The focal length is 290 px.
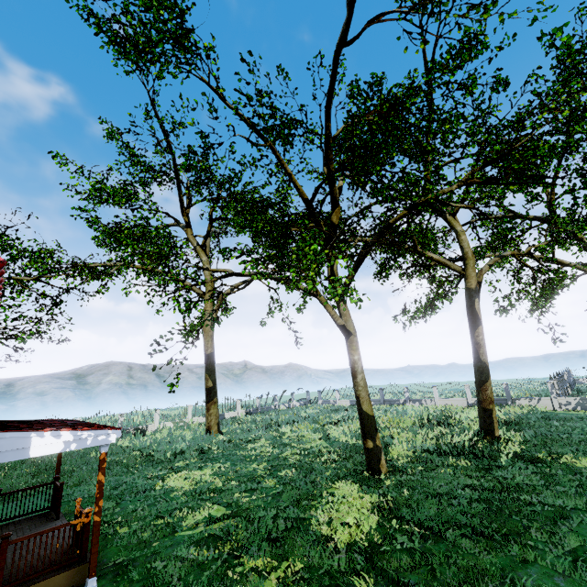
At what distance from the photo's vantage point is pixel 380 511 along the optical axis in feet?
28.6

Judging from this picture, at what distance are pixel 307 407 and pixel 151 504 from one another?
2997 cm

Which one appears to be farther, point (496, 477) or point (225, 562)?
point (496, 477)

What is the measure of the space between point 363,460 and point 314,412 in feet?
67.5

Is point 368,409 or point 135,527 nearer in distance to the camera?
point 135,527

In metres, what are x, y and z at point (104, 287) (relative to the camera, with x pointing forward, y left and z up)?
(33.44, 21.58, 0.68)

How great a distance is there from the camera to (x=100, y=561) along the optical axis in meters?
7.43

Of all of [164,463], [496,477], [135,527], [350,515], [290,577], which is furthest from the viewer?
[164,463]

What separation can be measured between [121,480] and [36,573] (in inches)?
346

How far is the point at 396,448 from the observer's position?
14.7 m

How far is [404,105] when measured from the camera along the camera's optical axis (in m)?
9.89

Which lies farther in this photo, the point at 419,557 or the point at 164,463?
the point at 164,463

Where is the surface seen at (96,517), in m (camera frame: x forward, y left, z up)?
(6.77, 4.54, -5.18)

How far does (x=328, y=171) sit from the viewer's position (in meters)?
14.5

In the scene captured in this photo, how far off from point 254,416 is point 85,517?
90.3 ft

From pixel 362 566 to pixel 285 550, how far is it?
72.3 inches

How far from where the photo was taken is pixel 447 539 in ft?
23.7

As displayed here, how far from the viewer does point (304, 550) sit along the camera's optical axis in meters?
7.19

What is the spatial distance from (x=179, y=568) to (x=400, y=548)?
5249mm

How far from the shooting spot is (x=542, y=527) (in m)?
7.36

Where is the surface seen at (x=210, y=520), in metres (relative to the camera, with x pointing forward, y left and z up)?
(9.23, 2.61, -7.14)

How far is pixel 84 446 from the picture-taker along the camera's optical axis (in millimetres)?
6891

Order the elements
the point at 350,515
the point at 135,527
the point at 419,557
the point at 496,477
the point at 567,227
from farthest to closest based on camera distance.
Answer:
the point at 567,227 → the point at 496,477 → the point at 135,527 → the point at 350,515 → the point at 419,557
